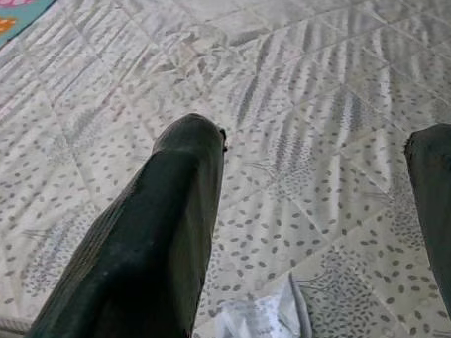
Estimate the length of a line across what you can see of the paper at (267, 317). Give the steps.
Physical size ≈ 9.0 cm
Endpoints: (215, 317), (308, 317)
Size in pixels = 308 - 215 = 93 px
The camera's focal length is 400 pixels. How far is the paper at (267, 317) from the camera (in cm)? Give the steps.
Depth = focal length × physical size / size in pixels = 400 × 9.0 / 93 = 38.7 cm
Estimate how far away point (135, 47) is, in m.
0.706
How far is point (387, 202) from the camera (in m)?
0.478
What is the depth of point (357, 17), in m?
0.775
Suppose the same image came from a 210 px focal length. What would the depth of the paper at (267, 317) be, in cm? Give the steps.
Depth = focal length × physical size / size in pixels = 210 × 9.0 / 93 = 20.3 cm
